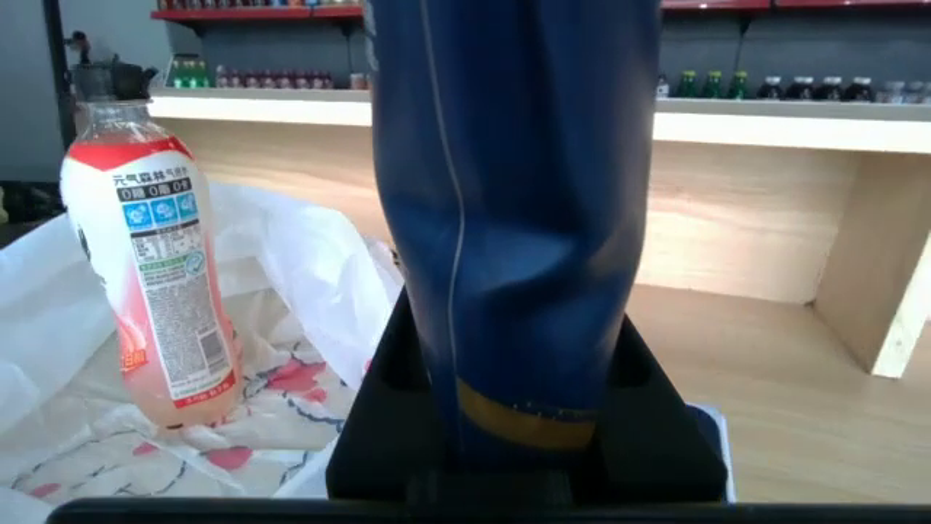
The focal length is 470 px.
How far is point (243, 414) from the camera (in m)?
0.297
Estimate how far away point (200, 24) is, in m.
1.730
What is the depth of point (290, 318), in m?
0.356
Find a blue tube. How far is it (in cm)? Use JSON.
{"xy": [515, 86], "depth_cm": 4.5}
